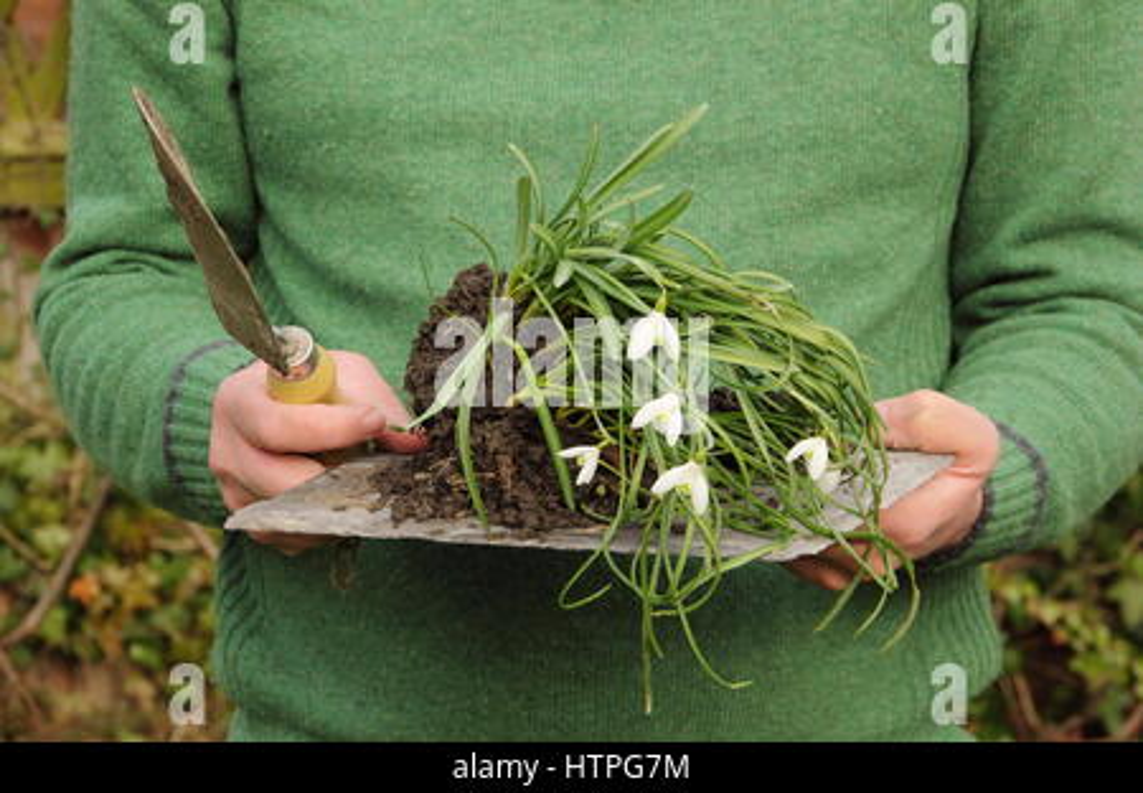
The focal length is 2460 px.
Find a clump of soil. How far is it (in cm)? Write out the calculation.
Pixel: (491, 440)
Edges: (433, 303), (509, 527)
Span in the image = √((509 - 433)² + (527 - 303)²) = 237 px
Physical span ≈ 12.4 cm
Depth = focal length × physical span / span in the image = 2460 × 12.4 / 237 = 128.7 cm
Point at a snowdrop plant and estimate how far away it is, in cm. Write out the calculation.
Pixel: (666, 433)
Edges: (514, 148), (890, 641)
Span in the image = √((890 - 514)² + (641 - 148)²) = 620 px
Physical span ≈ 32.4 cm
Depth = focal length × physical span / span in the image = 2460 × 32.4 / 620 = 128.6 cm
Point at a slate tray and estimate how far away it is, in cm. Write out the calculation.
Pixel: (374, 519)
Edges: (227, 524), (948, 463)
Span in the image = √((948 - 227)² + (524 - 463)²) = 724 px
Physical span ≈ 37.8 cm
Depth = focal length × physical span / span in the image = 2460 × 37.8 / 724 = 128.4 cm
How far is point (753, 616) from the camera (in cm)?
154.0
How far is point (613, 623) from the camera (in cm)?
152.3
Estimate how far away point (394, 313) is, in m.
1.55
